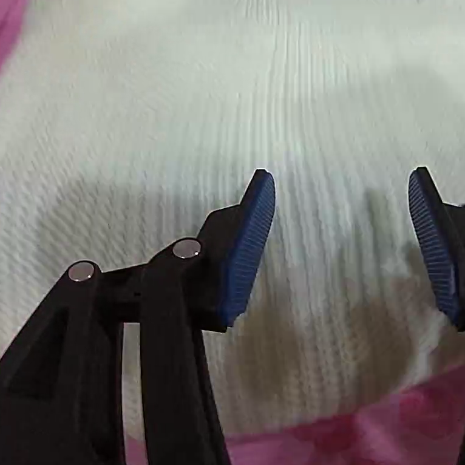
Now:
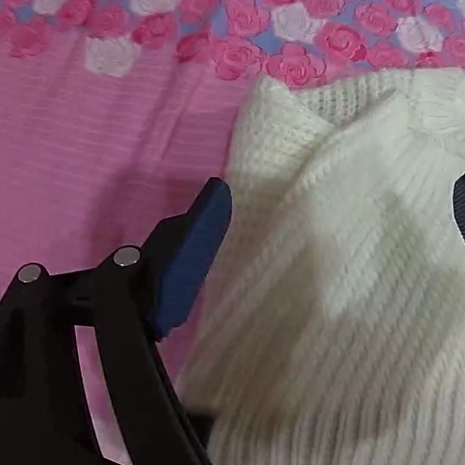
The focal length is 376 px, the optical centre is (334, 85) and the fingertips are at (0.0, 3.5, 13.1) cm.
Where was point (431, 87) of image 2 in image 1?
out of view
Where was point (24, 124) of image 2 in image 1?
out of view
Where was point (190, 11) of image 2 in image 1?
out of view
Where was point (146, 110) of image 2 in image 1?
out of view
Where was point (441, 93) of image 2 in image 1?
out of view
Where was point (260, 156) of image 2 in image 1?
[36, 26]
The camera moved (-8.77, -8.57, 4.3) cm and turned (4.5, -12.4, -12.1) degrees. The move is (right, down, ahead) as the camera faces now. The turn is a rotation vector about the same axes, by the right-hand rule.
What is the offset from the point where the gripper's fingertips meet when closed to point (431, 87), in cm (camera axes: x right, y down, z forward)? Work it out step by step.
Same point in image 1: out of view, so can't triangulate
Estimated depth ≈ 21.7 cm
Right of the camera = (x − centre x) × depth / focal length = (431 − 334) × 21.7 / 376 = 5.6 cm
Down from the camera = (y − centre y) × depth / focal length = (87 − 85) × 21.7 / 376 = 0.1 cm
Offset = (right, down, depth) − fingertips = (5.6, 0.1, 21.7) − (0.0, 3.5, 13.1) = (5.6, -3.4, 8.6) cm
Would the fingertips close on that exact spot? no
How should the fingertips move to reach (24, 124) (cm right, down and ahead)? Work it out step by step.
Same point in image 1: out of view, so can't triangulate
Estimated depth ≈ 15.3 cm
Right of the camera ≈ -17.0 cm
Down from the camera ≈ 2.1 cm
Offset = (right, down, depth) − fingertips = (-17.0, 2.1, 15.3) − (0.0, 3.5, 13.1) = (-17.0, -1.4, 2.2) cm
Would the fingertips close on that exact spot? no
